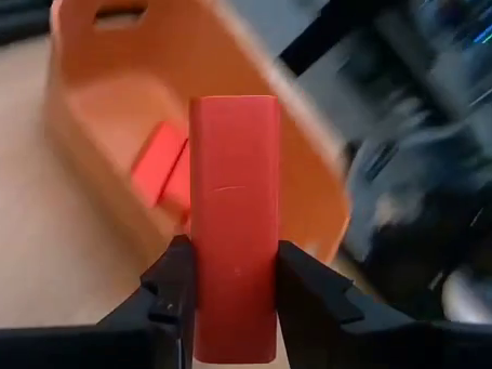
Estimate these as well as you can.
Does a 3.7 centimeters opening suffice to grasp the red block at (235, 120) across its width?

yes

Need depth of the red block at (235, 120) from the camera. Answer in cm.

The depth is 9.0 centimeters.

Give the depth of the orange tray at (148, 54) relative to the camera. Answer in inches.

I'd say 11.5 inches.

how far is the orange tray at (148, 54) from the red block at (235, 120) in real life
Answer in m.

approx 0.231 meters

